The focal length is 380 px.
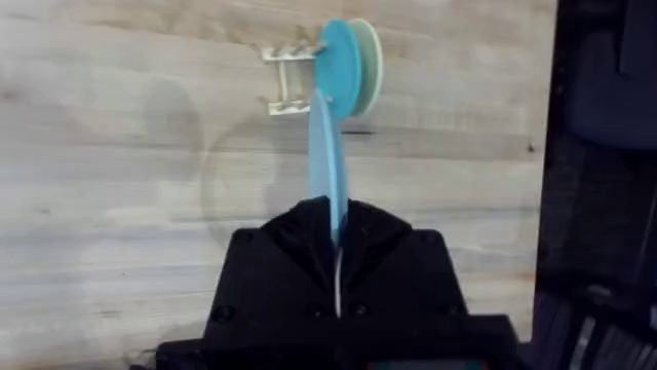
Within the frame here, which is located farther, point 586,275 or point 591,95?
point 586,275

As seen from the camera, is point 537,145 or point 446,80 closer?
point 446,80

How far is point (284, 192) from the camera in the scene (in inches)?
19.92

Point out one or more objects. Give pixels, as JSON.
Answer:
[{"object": "light blue plate", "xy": [327, 163]}]

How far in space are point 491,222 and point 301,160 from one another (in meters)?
0.33

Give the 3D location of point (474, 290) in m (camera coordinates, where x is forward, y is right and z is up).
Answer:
(0.610, 0.230, -0.180)

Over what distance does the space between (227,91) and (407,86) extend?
25.4cm

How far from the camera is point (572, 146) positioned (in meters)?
1.69

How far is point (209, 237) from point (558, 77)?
1.14 m

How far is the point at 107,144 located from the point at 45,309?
20.4 centimetres

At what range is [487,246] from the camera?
2.003 ft

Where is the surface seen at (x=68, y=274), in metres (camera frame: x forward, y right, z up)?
(0.438, -0.309, -0.111)

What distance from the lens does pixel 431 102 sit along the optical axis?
562 millimetres

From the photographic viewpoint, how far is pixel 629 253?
177.2cm

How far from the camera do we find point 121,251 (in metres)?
0.45

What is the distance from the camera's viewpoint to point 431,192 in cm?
57.3

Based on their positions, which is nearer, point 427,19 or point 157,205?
point 157,205

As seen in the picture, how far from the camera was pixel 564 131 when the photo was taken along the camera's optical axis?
1182 millimetres
